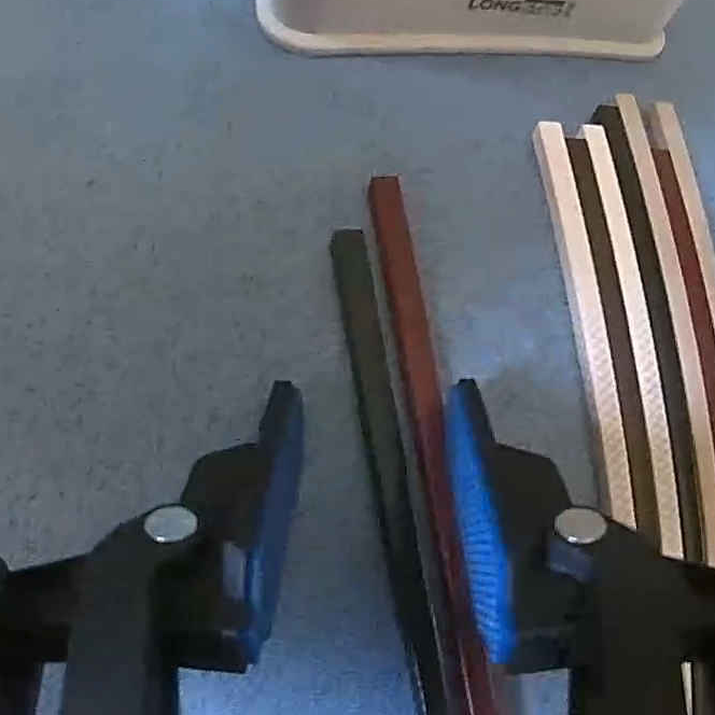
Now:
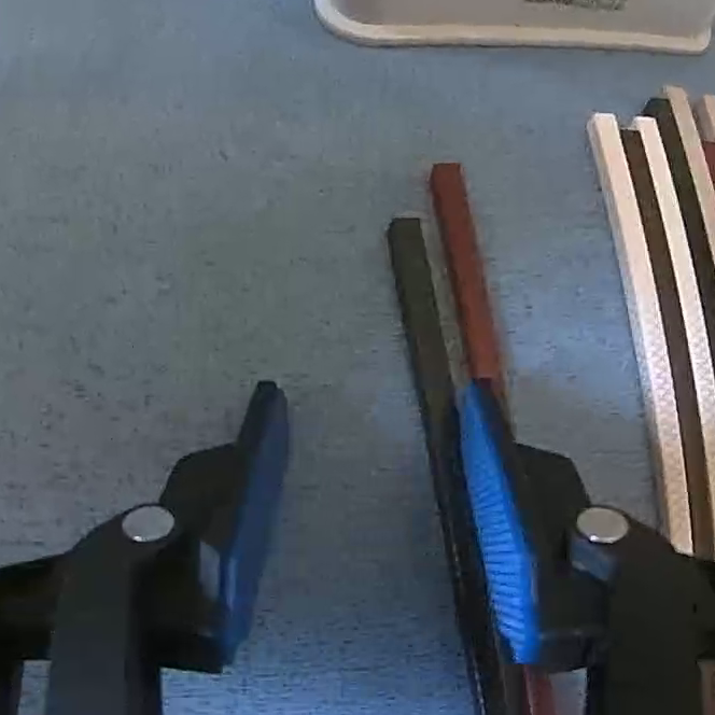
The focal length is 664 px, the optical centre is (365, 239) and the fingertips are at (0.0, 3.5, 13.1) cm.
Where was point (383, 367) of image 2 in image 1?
[323, 381]
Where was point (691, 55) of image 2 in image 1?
[643, 61]
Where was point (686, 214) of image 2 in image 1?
[633, 223]
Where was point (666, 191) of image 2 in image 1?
[612, 199]
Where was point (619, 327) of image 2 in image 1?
[563, 340]
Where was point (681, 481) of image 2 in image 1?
[626, 491]
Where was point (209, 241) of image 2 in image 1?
[147, 258]
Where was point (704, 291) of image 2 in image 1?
[652, 301]
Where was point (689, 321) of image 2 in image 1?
[636, 332]
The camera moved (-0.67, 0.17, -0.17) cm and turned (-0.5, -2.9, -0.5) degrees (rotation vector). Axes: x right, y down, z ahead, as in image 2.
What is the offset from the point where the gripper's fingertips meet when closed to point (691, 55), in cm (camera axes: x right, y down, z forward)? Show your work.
Same point in image 1: (643, 61)
Lens distortion: too large to triangulate
Depth ≈ 19.6 cm
Right of the camera ≈ 10.9 cm
Down from the camera ≈ -6.1 cm
Offset = (right, down, depth) - fingertips = (10.9, -6.1, 19.6) - (0.0, 3.5, 13.1) = (10.9, -9.6, 6.5) cm
Between the fingers? no
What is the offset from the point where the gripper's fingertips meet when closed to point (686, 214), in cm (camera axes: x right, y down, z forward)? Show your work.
Same point in image 1: (633, 223)
Lens distortion: too large to triangulate
Depth ≈ 16.0 cm
Right of the camera ≈ 8.4 cm
Down from the camera ≈ -0.6 cm
Offset = (right, down, depth) - fingertips = (8.4, -0.6, 16.0) - (0.0, 3.5, 13.1) = (8.4, -4.1, 2.9) cm
Between the fingers? no
